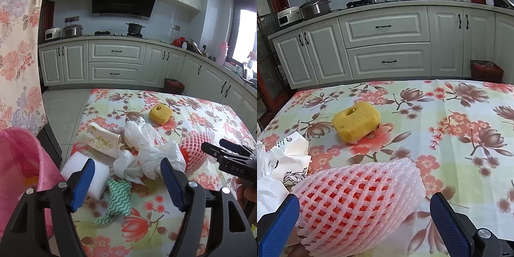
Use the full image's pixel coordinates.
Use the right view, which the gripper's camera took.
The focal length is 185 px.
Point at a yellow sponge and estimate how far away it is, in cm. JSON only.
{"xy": [356, 125], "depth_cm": 26.2}
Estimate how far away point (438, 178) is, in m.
0.20
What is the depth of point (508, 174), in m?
0.18
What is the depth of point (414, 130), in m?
0.27
